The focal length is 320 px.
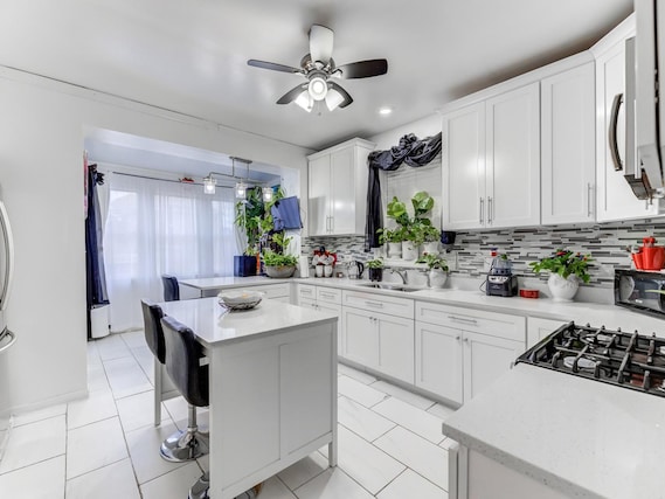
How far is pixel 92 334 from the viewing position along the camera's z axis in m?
4.28

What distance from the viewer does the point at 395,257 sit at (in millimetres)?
3614

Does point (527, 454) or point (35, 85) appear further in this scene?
point (35, 85)

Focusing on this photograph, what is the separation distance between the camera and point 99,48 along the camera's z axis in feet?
7.33

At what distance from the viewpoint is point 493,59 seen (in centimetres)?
234

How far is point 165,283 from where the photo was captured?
3.69m

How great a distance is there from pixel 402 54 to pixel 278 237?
286 centimetres

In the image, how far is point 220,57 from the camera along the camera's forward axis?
2337 mm

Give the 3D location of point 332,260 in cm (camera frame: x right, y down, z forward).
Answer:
(0, 14, 418)

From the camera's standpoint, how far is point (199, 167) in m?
4.84

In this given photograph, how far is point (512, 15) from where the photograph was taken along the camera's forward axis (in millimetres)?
1898

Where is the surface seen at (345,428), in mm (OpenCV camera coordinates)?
(93, 1268, 2263)

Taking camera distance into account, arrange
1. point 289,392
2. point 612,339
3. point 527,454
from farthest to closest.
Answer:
1. point 289,392
2. point 612,339
3. point 527,454

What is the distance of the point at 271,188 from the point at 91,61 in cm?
246

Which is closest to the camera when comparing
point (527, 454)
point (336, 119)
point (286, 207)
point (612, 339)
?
point (527, 454)

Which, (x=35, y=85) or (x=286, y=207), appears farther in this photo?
(x=286, y=207)

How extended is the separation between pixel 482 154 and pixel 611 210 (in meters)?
0.99

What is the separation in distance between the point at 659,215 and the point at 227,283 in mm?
3571

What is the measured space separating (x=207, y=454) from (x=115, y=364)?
87.2 inches

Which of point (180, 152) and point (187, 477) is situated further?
point (180, 152)

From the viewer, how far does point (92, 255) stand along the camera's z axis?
4.26 m

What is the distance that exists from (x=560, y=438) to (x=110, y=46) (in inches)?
122

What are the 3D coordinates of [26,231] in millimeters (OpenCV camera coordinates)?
(-2370, -136, 2505)
